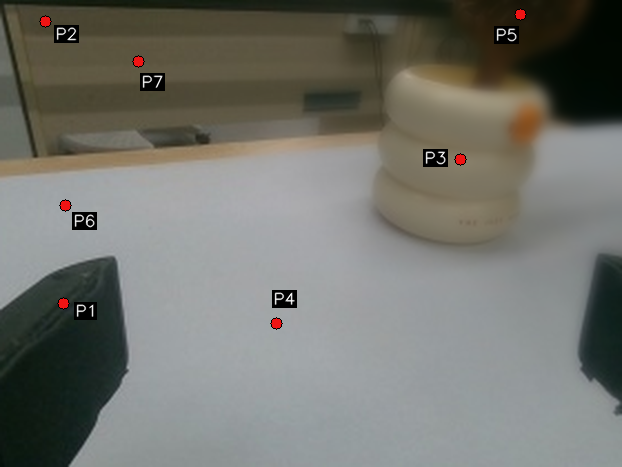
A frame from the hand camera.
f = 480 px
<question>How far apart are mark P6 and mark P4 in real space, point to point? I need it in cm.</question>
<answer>19.0 cm</answer>
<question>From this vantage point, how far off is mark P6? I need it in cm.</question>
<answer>33.0 cm</answer>
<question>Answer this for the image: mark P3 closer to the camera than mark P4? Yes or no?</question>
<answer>no</answer>
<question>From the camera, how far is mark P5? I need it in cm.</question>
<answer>29.3 cm</answer>
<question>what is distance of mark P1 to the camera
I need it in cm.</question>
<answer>7.2 cm</answer>
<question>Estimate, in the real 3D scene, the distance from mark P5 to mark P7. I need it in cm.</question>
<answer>122.6 cm</answer>
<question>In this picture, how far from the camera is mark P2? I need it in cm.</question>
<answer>117.2 cm</answer>
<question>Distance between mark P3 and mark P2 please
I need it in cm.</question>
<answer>124.5 cm</answer>
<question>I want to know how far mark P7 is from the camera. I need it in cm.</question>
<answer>131.0 cm</answer>
